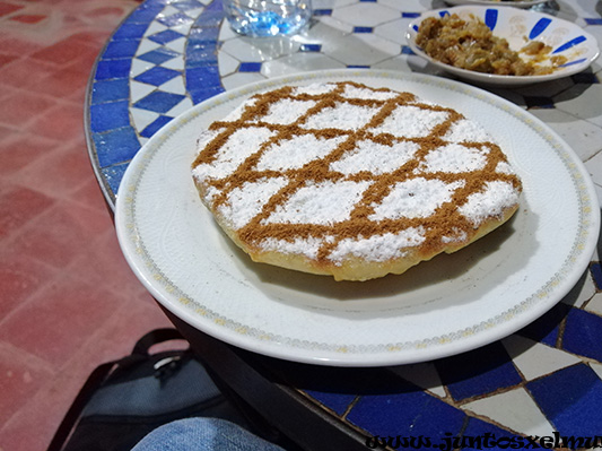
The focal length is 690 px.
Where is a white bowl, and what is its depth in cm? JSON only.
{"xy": [516, 40], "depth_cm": 59.8}
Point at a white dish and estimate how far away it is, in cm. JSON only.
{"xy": [380, 304], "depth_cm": 35.6}
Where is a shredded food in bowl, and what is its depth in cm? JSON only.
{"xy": [481, 48], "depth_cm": 54.5}
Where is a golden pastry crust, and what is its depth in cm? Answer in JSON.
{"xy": [352, 180], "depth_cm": 39.4}
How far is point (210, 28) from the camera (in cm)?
62.8
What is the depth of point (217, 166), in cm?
40.6
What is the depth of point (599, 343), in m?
0.36
